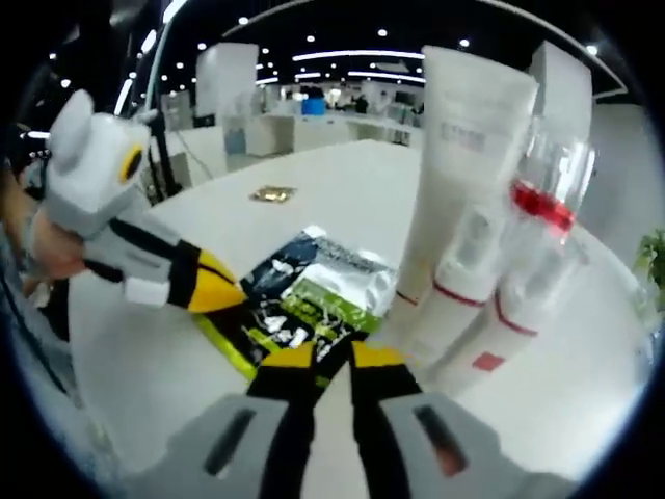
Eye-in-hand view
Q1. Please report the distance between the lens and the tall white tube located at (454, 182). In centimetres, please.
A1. 8.5

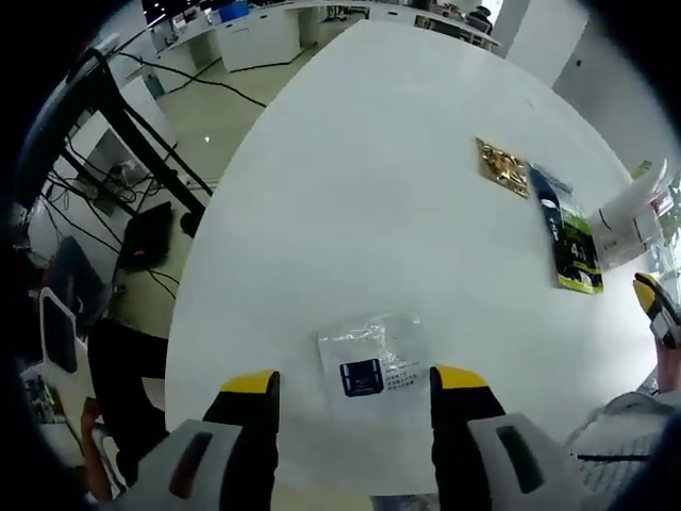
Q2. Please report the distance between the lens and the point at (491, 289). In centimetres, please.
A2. 13.8

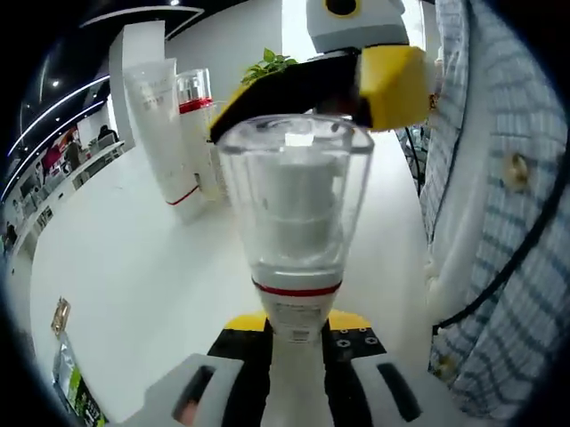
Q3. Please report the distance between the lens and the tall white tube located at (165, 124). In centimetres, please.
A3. 12.4

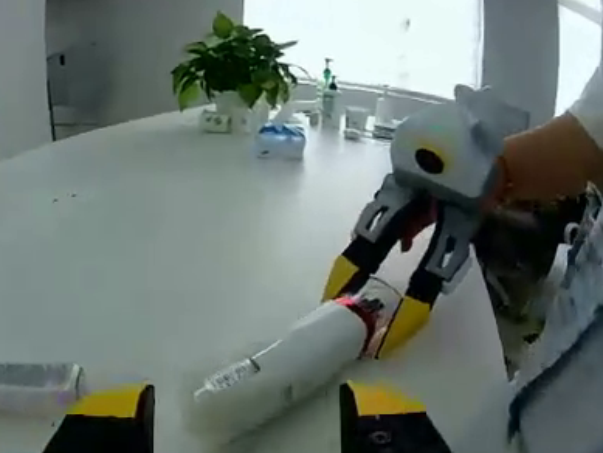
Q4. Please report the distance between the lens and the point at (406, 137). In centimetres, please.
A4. 22.3

